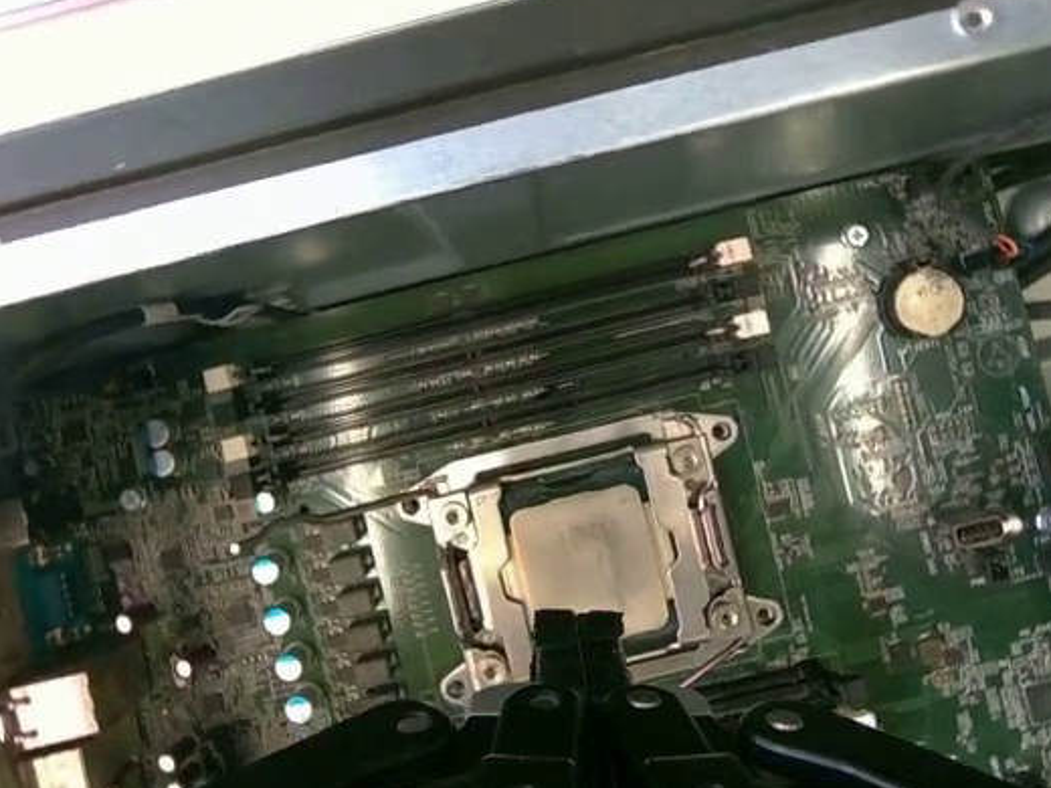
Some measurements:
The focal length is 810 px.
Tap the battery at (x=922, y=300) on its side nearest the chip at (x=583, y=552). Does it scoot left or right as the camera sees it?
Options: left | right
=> right
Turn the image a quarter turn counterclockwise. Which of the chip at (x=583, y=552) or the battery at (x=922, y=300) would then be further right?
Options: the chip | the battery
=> the chip
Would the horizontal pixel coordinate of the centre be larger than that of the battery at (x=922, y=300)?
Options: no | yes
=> no
